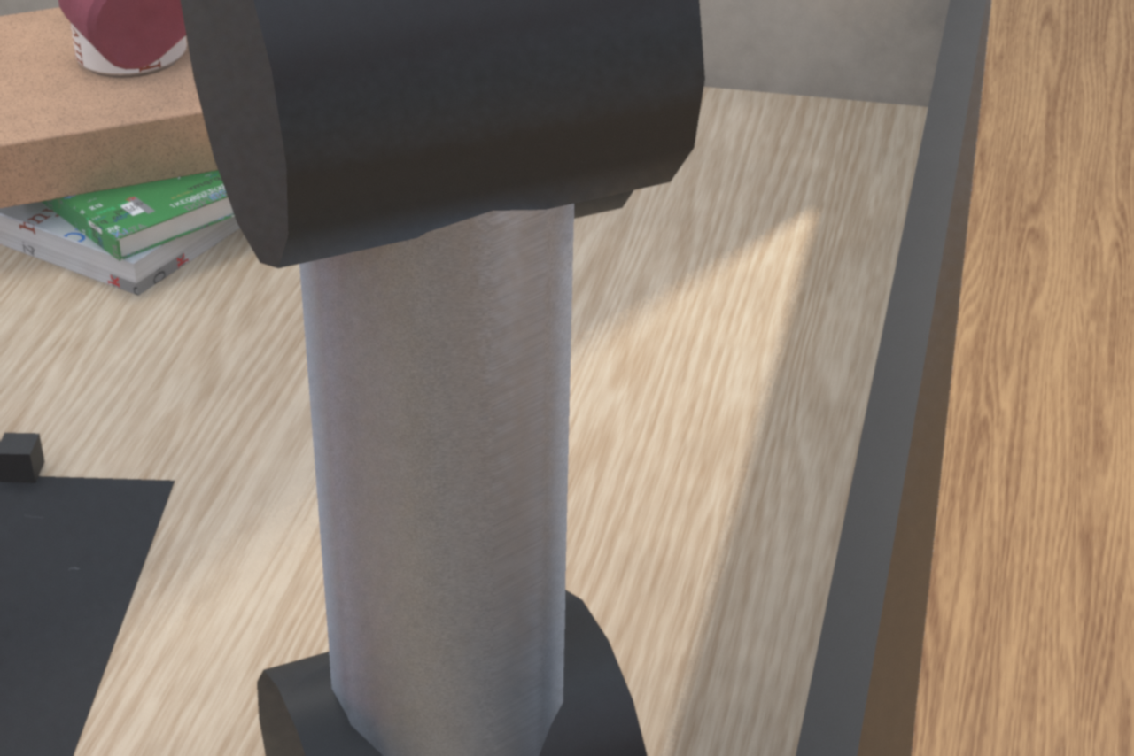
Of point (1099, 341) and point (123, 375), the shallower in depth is point (123, 375).
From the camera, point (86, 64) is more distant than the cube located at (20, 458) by 0.21 m.
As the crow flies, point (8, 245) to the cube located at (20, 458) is 0.24 m.
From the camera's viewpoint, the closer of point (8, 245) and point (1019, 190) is point (8, 245).
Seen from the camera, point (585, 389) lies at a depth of 1.11 m.
